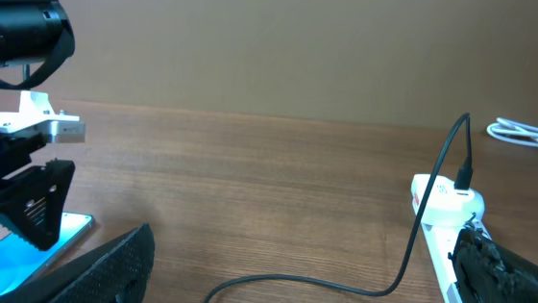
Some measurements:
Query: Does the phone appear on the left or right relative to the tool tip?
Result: Left.
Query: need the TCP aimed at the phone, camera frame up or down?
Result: Down.
